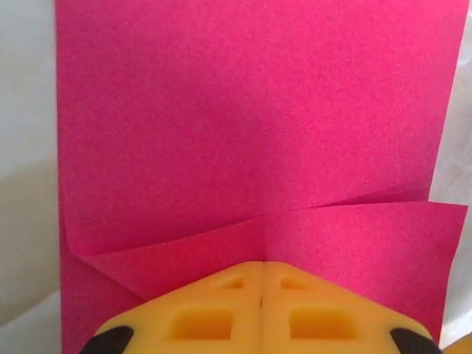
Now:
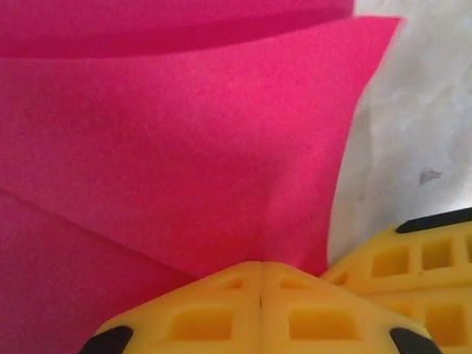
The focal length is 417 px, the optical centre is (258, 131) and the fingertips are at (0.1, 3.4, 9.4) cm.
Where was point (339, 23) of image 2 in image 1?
[416, 204]
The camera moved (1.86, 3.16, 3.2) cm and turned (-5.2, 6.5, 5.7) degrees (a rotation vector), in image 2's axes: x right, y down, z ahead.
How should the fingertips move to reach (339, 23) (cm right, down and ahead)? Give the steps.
In image 1: (416, 204)
Lens distortion: small
Without the rotation = (416, 204) rotated by (5.2, -6.5, -5.7) degrees = (367, 151)
Disparity in y = 151 - 23 = 128 px
Pixels from centre = 151 - 131 = 20 px
Depth = (focal length * move down - pixels from centre * move ahead) / disparity = (417 * 3.16 - 20 * 3.2) / 128 = (1317.72 - 64) / 128 = 1253.72 / 128 = 9.8 cm
Right of the camera = (x - centre x) * depth / focal length = (339 - 258) * 9.8 / 417 = 1.9 cm
Down from the camera = (y - centre y) * depth / focal length = (23 - 131) * 9.8 / 417 = -2.5 cm
From the fingertips = (right, down, depth) - fingertips = (1.9, -2.5, 9.8) - (0.1, 3.4, 9.4) = (1.8, -5.9, 0.4) cm
Between the fingers? no
